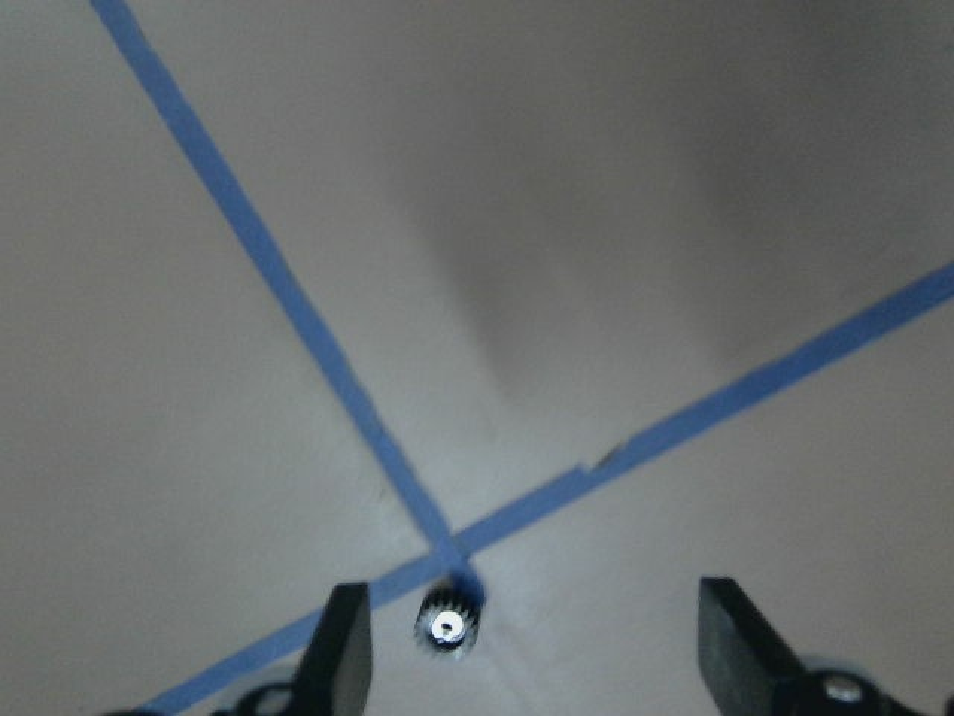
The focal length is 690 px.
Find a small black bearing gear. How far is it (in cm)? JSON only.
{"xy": [449, 618], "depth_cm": 24.2}
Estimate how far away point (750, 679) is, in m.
0.120
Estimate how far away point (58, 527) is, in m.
0.254
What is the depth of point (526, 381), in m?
0.224
